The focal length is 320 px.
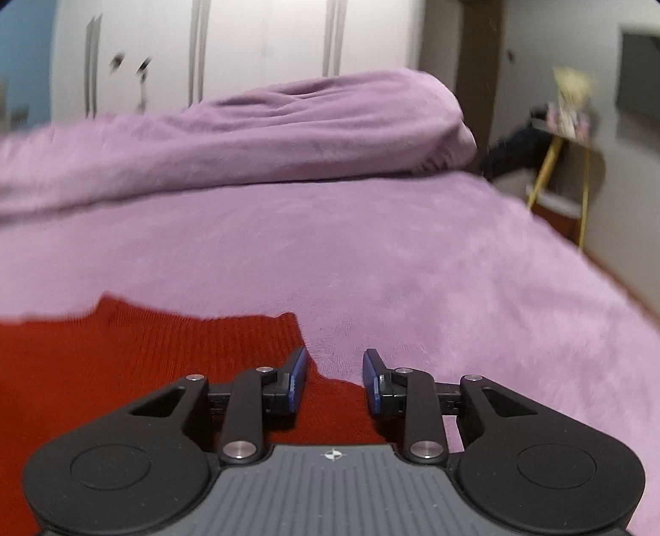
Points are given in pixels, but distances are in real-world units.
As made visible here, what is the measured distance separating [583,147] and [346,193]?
176.0 cm

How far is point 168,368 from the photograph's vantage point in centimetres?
12.8

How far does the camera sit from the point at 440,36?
2564 millimetres

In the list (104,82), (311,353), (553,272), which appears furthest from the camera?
(104,82)

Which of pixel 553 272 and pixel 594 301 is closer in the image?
pixel 594 301

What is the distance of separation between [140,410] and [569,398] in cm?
20.6

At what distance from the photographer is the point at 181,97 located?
1.53 meters

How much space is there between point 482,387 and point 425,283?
0.15 m

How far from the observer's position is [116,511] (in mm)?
31

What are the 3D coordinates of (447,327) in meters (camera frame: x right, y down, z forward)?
(0.074, 0.037, 0.189)

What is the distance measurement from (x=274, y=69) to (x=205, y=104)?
45.23 inches

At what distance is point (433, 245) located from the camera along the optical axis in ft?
0.96

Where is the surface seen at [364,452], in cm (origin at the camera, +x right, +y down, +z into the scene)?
(0.7, 3.6, 5.5)

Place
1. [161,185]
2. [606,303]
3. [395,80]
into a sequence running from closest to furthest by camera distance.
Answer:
[606,303]
[161,185]
[395,80]

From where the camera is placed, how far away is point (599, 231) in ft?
4.26

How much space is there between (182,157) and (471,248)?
0.40 metres

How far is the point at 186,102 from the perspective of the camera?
155.5cm

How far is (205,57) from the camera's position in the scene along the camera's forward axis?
1.43m

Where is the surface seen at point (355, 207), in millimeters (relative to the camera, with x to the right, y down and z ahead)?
(31, -73, 376)

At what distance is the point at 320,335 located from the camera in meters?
0.18

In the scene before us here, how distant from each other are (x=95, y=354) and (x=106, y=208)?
0.33m

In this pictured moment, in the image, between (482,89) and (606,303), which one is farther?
(482,89)
